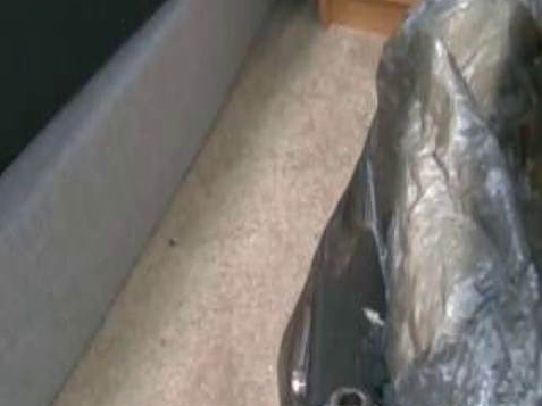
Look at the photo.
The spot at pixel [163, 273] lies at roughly 72 centimeters from the camera.
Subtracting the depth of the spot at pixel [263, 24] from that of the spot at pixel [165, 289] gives -31 centimeters.
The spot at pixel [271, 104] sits 89 centimeters from the camera.
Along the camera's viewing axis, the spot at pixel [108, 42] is 61 centimeters out.
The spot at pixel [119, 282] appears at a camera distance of 71 centimeters.
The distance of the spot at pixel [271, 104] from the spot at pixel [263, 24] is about 18 centimeters.
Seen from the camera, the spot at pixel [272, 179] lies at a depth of 79 centimeters.
